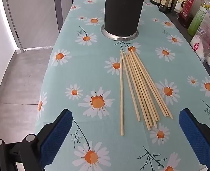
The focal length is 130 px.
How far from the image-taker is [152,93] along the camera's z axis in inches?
10.63

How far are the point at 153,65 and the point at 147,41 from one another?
3.98 inches

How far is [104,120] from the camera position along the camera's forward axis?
238mm

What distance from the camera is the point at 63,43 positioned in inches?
13.95

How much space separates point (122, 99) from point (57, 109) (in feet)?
0.422

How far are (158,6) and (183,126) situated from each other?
2.253 ft

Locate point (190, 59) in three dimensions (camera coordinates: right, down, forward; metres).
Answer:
(0.257, -0.077, 0.338)

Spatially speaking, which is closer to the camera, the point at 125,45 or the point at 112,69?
the point at 112,69

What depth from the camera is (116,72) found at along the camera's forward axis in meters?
0.303

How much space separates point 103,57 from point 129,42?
10.0cm

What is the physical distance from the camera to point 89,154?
20.3 cm

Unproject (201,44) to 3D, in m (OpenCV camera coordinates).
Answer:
(0.298, -0.124, 0.321)

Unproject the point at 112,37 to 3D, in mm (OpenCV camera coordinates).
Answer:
(21, -137, 368)

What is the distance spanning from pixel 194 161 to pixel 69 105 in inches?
10.51

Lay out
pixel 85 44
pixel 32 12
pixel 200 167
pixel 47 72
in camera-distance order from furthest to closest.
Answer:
pixel 32 12 > pixel 85 44 > pixel 47 72 > pixel 200 167

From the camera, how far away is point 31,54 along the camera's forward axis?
1.550 m

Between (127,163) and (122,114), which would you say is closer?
(127,163)

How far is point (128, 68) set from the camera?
0.309 meters

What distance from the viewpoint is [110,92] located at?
272mm

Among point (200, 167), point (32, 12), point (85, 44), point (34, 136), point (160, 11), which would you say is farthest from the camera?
point (32, 12)

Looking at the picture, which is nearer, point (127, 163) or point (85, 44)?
point (127, 163)

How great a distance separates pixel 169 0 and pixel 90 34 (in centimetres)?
41.0

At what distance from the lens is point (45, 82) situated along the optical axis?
0.284m
